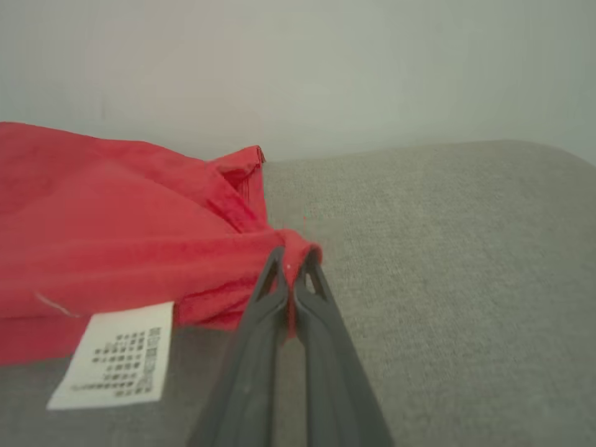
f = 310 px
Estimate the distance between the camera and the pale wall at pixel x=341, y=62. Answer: 350 mm
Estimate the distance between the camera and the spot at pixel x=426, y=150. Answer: 278 mm
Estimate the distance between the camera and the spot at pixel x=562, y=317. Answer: 139 mm
